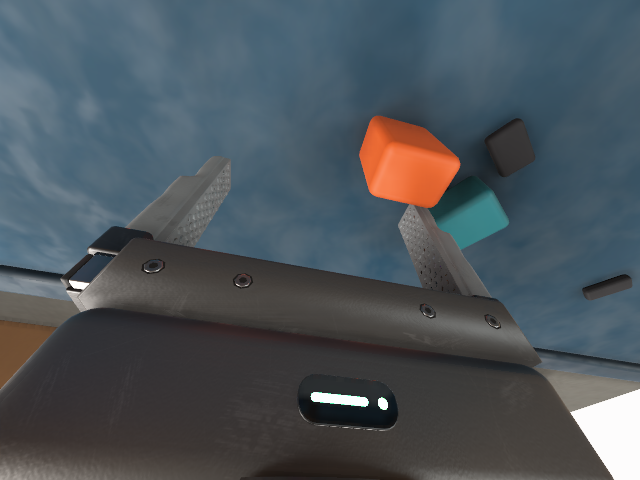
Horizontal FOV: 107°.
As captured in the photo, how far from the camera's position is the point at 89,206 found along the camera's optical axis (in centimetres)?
20.8

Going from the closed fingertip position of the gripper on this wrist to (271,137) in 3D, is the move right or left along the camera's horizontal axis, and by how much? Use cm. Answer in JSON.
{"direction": "left", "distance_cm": 3.5}

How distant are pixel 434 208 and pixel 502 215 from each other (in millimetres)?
44

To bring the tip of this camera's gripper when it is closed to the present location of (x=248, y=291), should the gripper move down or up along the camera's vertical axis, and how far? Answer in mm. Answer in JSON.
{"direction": "down", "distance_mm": 41}

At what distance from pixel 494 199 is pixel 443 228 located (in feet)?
0.118

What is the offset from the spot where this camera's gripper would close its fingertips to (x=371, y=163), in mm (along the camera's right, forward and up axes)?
(27, -17, 14)

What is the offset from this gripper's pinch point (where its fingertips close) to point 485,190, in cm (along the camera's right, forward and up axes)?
(11.0, 1.1, 0.5)

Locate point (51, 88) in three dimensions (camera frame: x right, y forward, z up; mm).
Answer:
(-170, 152, 96)

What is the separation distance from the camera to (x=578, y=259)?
0.767 ft

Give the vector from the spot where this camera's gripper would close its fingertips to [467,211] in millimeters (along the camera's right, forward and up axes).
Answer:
(102, 17, -8)

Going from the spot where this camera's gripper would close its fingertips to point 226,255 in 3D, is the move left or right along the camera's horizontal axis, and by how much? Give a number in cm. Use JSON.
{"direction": "left", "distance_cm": 2.6}

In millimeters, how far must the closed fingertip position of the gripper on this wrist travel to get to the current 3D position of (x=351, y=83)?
70

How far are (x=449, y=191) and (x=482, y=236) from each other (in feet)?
0.137

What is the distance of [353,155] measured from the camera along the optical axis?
17.4 centimetres

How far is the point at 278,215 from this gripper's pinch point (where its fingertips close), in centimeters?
7.0

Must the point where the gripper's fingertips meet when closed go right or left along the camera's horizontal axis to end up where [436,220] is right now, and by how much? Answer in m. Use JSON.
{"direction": "right", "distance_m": 0.085}

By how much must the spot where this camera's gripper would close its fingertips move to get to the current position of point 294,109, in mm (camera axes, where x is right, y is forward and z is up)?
(-18, 6, 57)

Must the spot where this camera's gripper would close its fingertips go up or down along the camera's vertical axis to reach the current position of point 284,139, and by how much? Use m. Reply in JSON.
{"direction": "up", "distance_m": 0.042}

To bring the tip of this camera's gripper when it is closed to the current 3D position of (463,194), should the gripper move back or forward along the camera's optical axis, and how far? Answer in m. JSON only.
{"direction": "forward", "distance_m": 0.022}

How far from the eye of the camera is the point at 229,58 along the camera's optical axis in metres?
0.140
